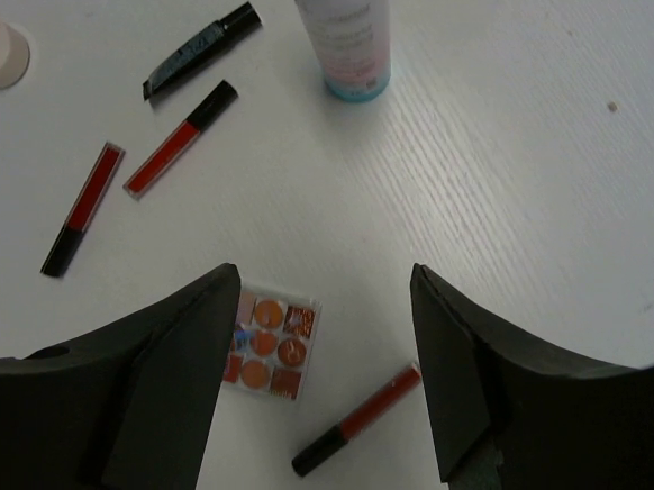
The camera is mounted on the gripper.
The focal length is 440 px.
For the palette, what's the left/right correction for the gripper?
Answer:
left by 3.8 cm
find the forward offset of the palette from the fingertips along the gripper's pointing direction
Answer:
5.3 cm
